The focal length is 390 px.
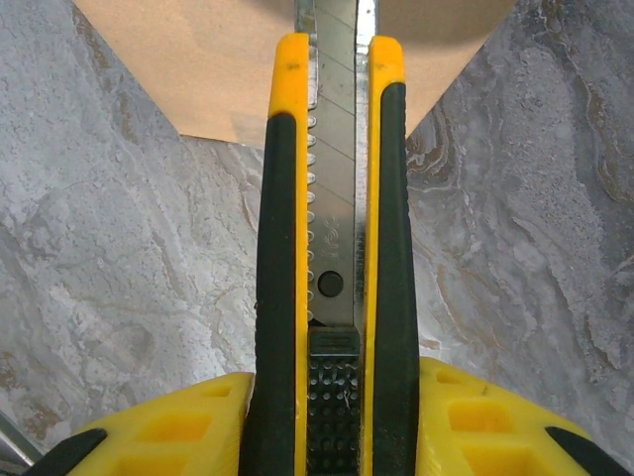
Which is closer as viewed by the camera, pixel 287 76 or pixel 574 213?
pixel 287 76

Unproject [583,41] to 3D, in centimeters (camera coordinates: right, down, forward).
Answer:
(19.3, -14.3, 27.8)

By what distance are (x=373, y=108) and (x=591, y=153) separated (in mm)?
265

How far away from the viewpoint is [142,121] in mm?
247

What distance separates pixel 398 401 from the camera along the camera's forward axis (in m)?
0.071

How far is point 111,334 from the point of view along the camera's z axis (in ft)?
0.760

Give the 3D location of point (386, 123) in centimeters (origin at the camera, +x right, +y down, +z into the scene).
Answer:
(1.4, -2.3, 7.8)

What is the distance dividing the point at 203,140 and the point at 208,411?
21.2cm

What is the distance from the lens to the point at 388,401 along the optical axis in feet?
0.234

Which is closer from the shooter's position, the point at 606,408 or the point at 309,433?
the point at 309,433

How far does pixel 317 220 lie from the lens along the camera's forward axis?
8.3 cm

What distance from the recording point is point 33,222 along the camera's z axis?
23.5cm

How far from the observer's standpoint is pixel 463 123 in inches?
10.39

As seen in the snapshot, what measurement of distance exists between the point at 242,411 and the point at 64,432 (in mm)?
221

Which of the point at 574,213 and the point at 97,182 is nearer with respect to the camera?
the point at 97,182

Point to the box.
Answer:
(223, 69)

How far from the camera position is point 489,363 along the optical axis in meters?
0.247

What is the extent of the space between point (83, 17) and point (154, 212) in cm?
14.0
